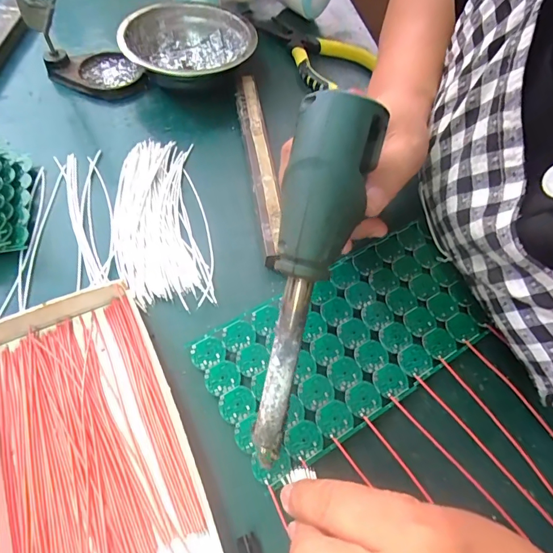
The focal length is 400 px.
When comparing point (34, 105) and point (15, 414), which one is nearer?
point (15, 414)

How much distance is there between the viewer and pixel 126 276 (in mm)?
284

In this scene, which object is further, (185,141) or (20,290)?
(185,141)

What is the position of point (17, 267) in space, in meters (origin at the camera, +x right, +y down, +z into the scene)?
(-0.186, -0.006, 0.285)

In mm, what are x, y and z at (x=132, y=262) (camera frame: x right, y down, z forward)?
(-105, -10, 289)

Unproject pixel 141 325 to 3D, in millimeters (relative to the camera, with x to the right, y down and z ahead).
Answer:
(-88, 31, 259)

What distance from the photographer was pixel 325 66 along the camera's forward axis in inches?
16.73

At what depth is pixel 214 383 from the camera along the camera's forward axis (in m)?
0.244

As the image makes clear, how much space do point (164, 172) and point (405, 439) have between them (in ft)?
0.868

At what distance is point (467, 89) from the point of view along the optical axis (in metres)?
0.231

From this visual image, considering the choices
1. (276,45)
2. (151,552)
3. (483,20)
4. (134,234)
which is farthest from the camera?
(276,45)

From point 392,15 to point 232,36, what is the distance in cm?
15.7

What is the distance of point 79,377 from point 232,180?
23.1cm

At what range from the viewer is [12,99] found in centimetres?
36.3

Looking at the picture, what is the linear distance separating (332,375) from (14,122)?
35.3 centimetres

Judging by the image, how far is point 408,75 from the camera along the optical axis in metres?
0.273

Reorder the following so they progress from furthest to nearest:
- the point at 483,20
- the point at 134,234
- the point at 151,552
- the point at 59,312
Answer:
the point at 134,234 > the point at 59,312 > the point at 483,20 > the point at 151,552

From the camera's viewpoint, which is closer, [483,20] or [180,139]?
[483,20]

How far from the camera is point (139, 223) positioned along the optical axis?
0.305 metres

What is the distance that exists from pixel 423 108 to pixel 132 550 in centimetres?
30.7

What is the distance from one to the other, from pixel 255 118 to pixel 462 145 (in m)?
0.187

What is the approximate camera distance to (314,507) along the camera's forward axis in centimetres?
17.8

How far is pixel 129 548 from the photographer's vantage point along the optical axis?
7.85 inches
